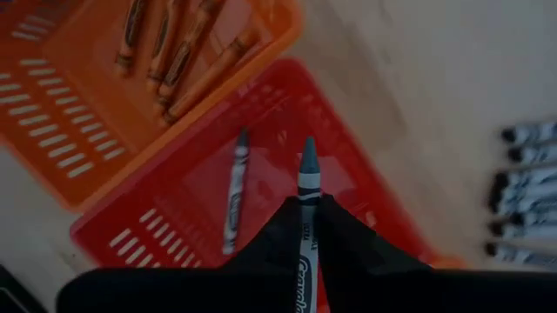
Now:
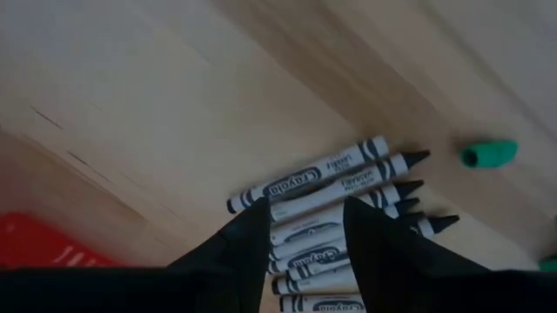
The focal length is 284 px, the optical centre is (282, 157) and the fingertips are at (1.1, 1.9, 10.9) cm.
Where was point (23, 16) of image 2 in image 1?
out of view
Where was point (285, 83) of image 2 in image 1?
out of view
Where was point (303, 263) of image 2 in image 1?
[546, 208]
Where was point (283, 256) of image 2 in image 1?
[532, 195]
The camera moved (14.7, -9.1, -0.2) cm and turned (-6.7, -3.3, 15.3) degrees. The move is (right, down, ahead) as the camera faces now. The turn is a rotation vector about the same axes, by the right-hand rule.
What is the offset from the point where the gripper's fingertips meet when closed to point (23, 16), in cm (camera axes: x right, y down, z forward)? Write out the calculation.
Same point in image 1: out of view, so can't triangulate
Depth by eye ≈ 12.0 cm
Right of the camera ≈ -11.1 cm
Down from the camera ≈ -6.0 cm
From the fingertips = (right, down, depth) − fingertips = (-11.1, -6.0, 12.0) − (1.1, 1.9, 10.9) = (-12.2, -7.9, 1.1) cm
If I closed now, would that point be between the fingertips? no
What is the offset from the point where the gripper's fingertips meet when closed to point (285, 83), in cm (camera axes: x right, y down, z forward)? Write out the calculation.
Same point in image 1: out of view, so can't triangulate
Depth by eye ≈ 12.0 cm
Right of the camera = (x − centre x) × depth / focal length = (285 − 282) × 12.0 / 284 = 0.1 cm
Down from the camera = (y − centre y) × depth / focal length = (83 − 157) × 12.0 / 284 = -3.1 cm
From the fingertips = (right, down, depth) − fingertips = (0.1, -3.1, 12.0) − (1.1, 1.9, 10.9) = (-1.0, -5.0, 1.1) cm
If I closed now, would that point be between the fingertips? no
